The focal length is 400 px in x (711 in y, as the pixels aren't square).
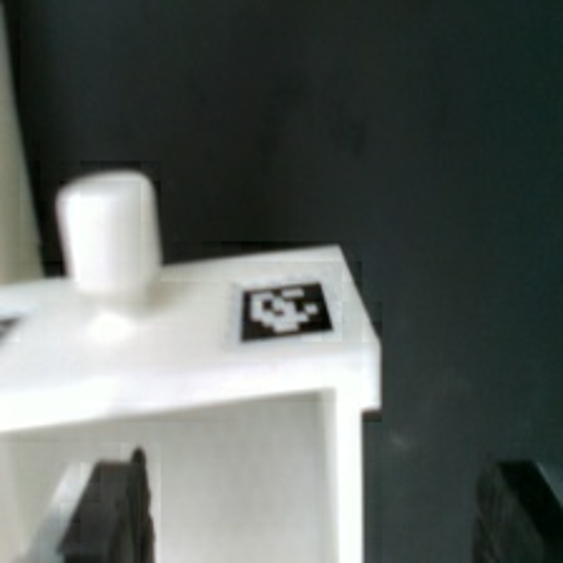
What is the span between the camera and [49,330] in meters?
0.091

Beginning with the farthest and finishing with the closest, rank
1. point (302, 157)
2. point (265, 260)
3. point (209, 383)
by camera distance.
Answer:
1. point (302, 157)
2. point (265, 260)
3. point (209, 383)

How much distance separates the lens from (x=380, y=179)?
16.1 centimetres

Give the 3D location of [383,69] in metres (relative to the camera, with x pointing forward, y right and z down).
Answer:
(0.153, 0.038, -0.045)

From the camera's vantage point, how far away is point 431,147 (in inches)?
6.30

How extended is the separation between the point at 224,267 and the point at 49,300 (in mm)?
45

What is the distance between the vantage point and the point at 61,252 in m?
0.160

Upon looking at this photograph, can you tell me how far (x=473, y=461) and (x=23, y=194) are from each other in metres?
0.204

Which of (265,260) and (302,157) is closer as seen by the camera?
(265,260)

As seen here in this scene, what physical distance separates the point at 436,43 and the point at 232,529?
124 millimetres

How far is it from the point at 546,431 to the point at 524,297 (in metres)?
0.043

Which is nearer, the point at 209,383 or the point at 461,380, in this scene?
the point at 209,383

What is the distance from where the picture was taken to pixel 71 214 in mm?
78

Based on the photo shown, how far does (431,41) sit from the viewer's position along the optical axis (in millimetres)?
152

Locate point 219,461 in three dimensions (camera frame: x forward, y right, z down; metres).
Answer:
(0.123, -0.020, 0.032)

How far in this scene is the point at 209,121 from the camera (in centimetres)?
15.3

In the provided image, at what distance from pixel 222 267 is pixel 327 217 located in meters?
0.065

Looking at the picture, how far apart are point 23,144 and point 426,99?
6.10 inches

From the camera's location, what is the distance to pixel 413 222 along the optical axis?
16.5cm

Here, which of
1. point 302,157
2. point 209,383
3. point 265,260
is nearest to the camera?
point 209,383

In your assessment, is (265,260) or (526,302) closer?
(265,260)

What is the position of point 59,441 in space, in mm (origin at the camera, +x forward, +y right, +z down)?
(120, -68, 28)

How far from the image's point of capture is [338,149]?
0.518ft
